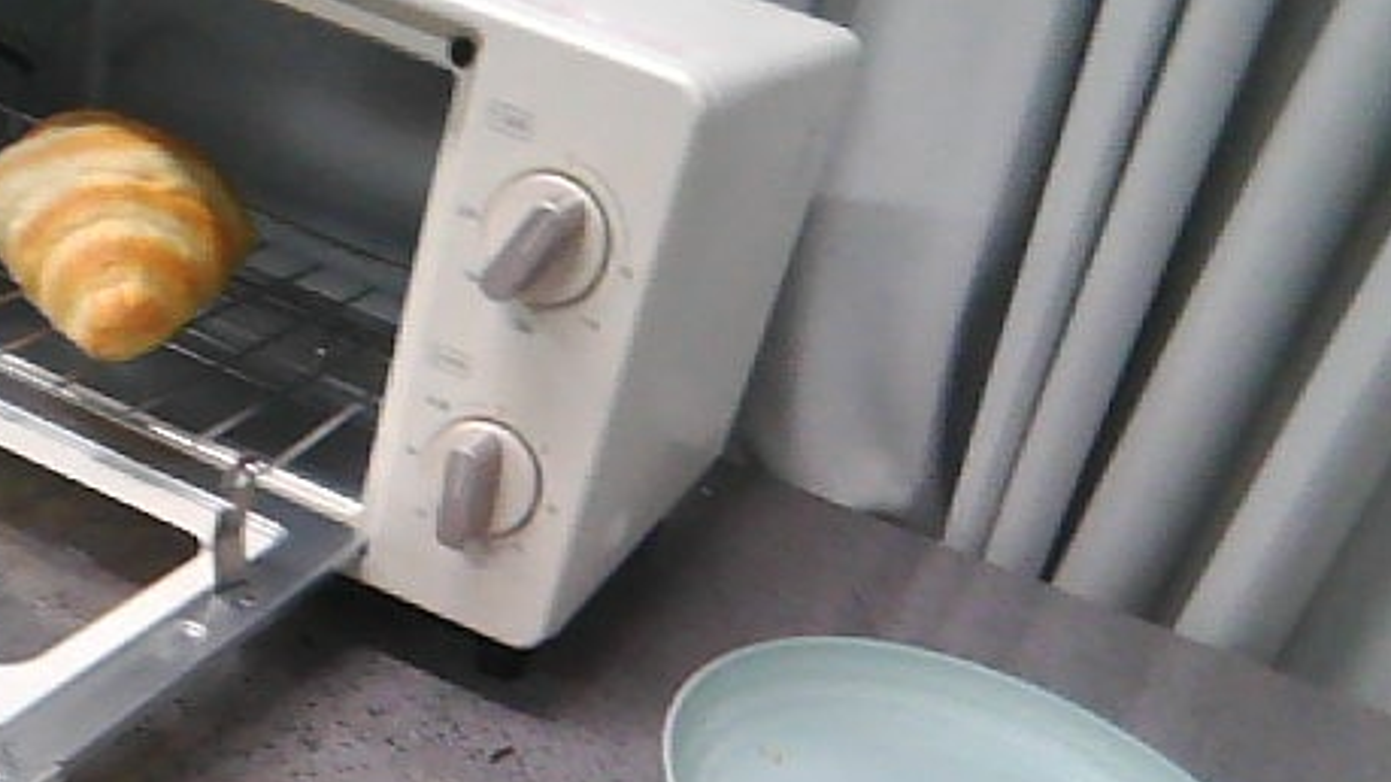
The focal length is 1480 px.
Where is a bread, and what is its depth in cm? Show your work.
Position in the image: (110, 216)
Endpoints: (28, 292), (196, 148)
Size in pixels = √((196 - 28)² + (292 - 148)²) = 221 px
True size ≈ 7.2 cm
Depth = focal length · true size / size in pixels = 1480 · 7.2 / 221 = 48.2 cm
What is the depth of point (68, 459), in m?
0.466
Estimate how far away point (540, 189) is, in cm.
39.5
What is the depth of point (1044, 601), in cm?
65.5
